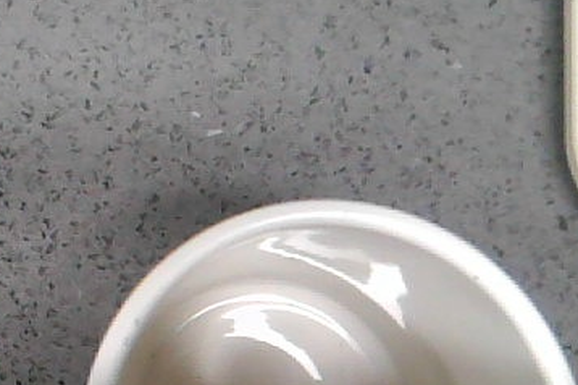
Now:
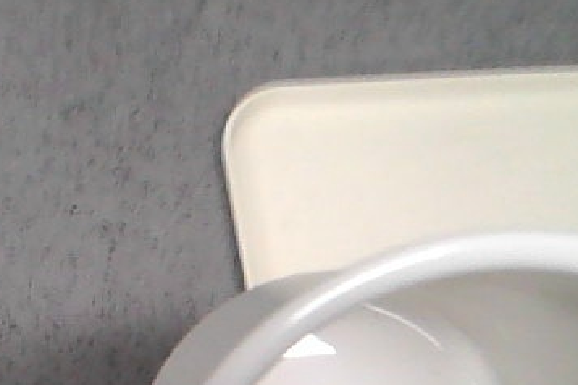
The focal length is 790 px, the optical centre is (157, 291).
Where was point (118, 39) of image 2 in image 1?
out of view
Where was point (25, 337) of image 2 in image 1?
out of view
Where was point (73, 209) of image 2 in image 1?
out of view
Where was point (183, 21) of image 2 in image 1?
out of view
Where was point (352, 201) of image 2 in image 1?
out of view
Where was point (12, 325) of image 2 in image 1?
out of view
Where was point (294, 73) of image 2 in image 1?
out of view
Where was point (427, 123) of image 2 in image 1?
out of view
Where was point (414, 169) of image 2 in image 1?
out of view
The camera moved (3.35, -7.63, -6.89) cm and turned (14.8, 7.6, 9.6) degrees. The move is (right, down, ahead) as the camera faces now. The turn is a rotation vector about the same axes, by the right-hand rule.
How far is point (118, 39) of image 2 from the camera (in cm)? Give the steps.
In image 1: out of view, so can't triangulate
Depth ≈ 41.3 cm
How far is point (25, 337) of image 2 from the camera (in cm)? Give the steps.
In image 1: out of view, so can't triangulate
Depth ≈ 34.8 cm
